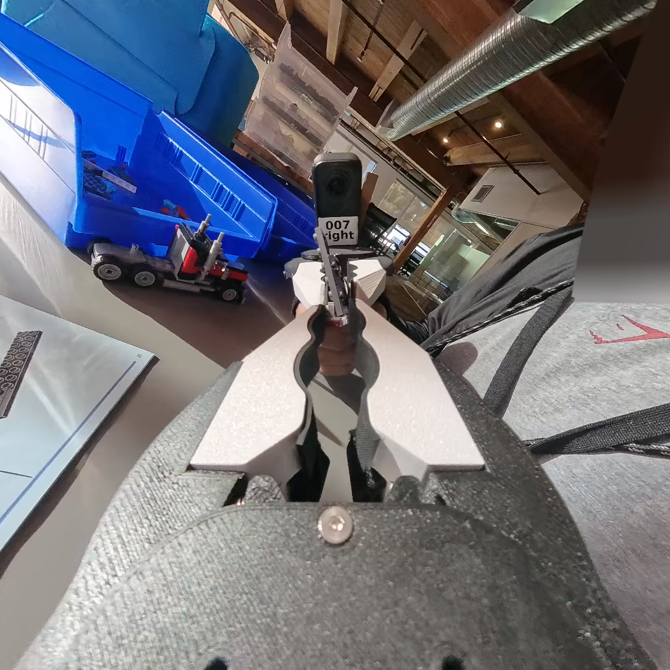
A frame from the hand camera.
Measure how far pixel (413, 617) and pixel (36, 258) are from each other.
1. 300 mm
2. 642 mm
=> 1
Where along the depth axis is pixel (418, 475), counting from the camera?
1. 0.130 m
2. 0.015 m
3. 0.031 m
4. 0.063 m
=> 4
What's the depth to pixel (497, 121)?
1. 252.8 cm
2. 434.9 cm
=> 2
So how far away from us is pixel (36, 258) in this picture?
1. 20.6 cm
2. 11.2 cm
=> 1
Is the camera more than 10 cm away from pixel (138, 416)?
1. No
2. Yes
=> 2
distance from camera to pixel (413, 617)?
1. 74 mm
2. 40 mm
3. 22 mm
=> 2
